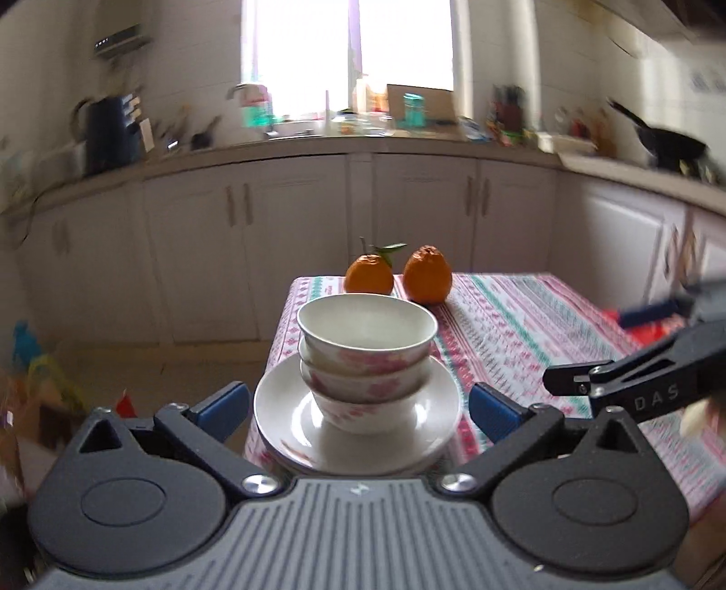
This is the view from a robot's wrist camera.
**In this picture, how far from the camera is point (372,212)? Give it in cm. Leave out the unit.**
112.2

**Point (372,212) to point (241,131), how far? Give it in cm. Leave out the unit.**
79.7

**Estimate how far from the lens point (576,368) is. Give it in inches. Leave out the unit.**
6.0

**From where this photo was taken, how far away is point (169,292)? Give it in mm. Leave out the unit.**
1159

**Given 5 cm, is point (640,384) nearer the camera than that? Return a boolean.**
False

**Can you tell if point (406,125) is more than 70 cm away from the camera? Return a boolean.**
True

